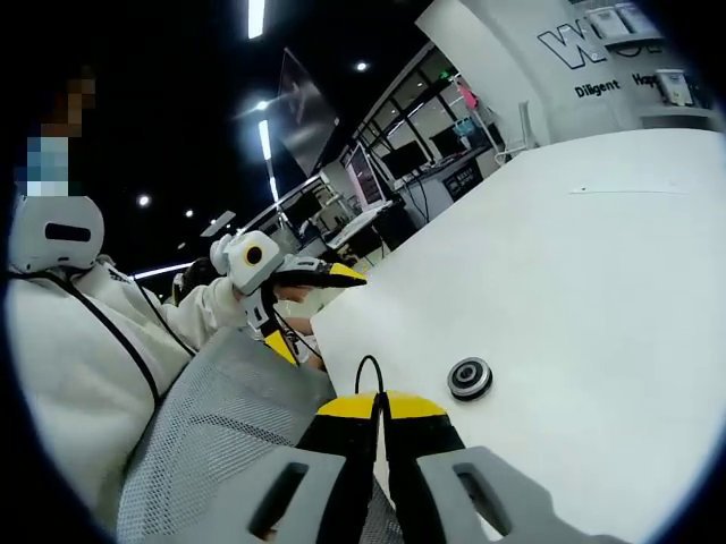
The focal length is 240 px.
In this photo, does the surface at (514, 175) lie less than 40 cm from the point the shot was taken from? Nope
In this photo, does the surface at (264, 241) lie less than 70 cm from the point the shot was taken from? Yep
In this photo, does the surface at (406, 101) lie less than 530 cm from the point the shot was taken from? Yep
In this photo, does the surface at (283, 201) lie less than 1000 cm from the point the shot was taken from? Yep
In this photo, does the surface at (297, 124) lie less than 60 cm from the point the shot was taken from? Nope
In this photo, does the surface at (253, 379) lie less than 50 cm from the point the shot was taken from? Yep
